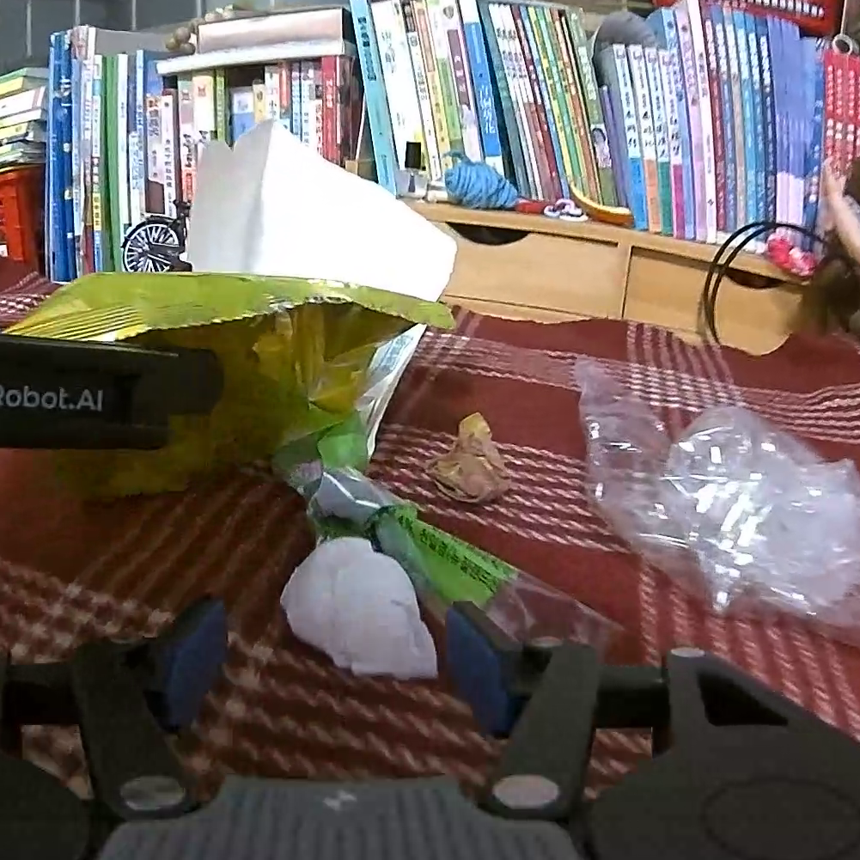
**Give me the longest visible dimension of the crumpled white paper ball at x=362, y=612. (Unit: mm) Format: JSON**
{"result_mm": 52}

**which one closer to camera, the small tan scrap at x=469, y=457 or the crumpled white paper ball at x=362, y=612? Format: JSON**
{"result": "crumpled white paper ball"}

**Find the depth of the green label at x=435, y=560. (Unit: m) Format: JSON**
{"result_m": 0.202}

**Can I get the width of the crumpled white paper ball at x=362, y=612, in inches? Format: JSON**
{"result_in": 1.4}

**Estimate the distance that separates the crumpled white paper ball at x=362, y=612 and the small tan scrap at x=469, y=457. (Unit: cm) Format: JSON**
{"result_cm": 11.5}

